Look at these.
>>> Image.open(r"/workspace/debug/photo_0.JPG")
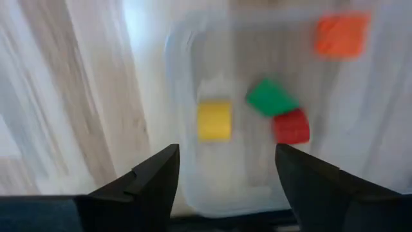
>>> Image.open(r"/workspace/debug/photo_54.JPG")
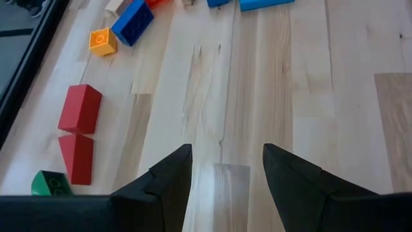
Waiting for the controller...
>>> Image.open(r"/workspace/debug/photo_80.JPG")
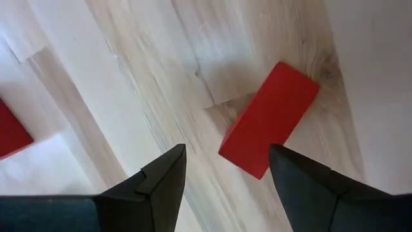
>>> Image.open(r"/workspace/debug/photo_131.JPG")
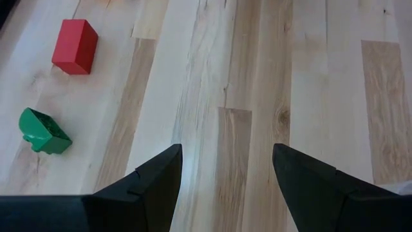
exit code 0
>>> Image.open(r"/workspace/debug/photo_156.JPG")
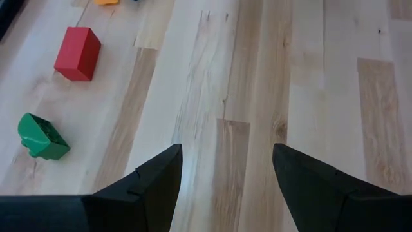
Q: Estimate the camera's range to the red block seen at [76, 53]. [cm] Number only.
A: 24.7
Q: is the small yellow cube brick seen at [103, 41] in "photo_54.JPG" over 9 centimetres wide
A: No.
